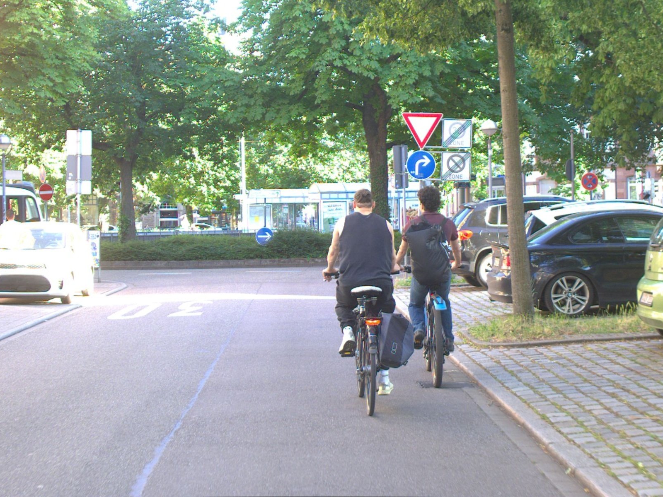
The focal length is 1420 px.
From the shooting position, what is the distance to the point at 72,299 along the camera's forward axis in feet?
89.2

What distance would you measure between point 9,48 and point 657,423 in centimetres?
3232

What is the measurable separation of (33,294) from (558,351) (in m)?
13.0

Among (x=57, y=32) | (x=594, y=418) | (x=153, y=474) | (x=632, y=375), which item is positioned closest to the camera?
(x=153, y=474)

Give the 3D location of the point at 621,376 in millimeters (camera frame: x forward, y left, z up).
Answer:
(12574, -2562, -1122)

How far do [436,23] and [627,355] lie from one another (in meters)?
4.72

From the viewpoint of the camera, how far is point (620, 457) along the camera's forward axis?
28.6ft

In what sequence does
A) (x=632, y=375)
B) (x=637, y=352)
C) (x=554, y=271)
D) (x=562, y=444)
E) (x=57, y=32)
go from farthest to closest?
1. (x=57, y=32)
2. (x=554, y=271)
3. (x=637, y=352)
4. (x=632, y=375)
5. (x=562, y=444)

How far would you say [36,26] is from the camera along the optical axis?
40659 mm

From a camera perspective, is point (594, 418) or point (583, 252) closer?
point (594, 418)

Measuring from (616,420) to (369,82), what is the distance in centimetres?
3565

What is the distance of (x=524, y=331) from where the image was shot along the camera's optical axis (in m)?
16.1

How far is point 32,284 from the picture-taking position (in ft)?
82.8

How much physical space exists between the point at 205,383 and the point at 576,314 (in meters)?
7.07

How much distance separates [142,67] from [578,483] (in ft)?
127

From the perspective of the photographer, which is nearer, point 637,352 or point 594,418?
point 594,418

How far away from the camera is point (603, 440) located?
942 cm

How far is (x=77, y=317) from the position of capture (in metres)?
22.8

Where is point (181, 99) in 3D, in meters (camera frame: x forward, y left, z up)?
(46.62, 4.94, 4.88)

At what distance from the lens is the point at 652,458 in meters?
8.71

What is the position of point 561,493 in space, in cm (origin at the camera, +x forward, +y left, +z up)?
(807, -130, -138)

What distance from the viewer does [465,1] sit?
54.6 feet

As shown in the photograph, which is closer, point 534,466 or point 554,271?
point 534,466
